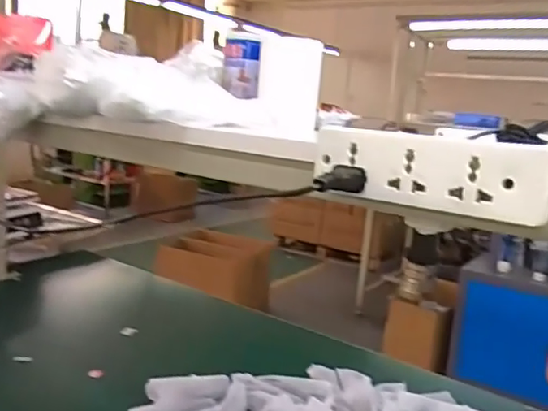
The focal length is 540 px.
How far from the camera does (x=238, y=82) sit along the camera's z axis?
75.3 cm

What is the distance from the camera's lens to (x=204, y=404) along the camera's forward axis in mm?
885

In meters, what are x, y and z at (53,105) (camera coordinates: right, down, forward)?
(-0.244, -0.110, 0.589)

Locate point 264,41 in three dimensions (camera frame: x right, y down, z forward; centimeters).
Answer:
(-1.3, -20.9, 68.7)

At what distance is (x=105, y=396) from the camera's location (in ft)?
5.355

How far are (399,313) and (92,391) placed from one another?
1.506 m

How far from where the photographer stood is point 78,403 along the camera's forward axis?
156.5 centimetres

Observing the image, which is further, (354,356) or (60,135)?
(354,356)

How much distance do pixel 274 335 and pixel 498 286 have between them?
116.0 centimetres

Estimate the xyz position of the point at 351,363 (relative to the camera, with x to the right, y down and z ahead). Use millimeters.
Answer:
(254, 521, 1785)

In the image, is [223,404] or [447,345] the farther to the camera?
[447,345]

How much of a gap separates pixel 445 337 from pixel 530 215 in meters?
2.297

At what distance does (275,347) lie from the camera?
1.836m

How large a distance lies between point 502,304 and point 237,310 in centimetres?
125.2

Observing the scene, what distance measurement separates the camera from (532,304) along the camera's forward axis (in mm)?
2326

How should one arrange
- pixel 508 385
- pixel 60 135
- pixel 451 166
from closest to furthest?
pixel 451 166, pixel 60 135, pixel 508 385

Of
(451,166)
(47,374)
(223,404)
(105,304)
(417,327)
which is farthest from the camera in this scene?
(417,327)

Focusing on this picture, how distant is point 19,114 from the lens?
0.638 meters

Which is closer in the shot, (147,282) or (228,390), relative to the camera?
(228,390)

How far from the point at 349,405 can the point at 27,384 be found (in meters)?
1.000

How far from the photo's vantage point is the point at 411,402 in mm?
904

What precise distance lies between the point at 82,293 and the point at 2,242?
1.016 ft

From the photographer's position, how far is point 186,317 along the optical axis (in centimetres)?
182.0
